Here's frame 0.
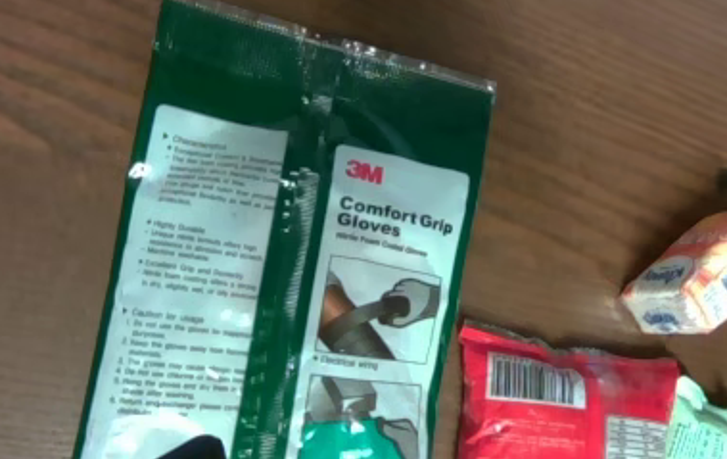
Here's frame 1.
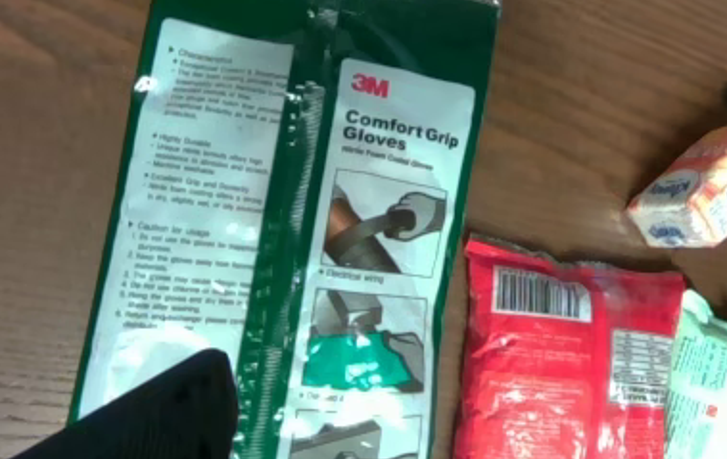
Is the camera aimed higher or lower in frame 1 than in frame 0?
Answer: Lower
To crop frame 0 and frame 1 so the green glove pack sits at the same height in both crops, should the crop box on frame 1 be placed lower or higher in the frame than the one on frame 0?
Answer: Higher
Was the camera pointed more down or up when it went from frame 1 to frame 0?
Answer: Up
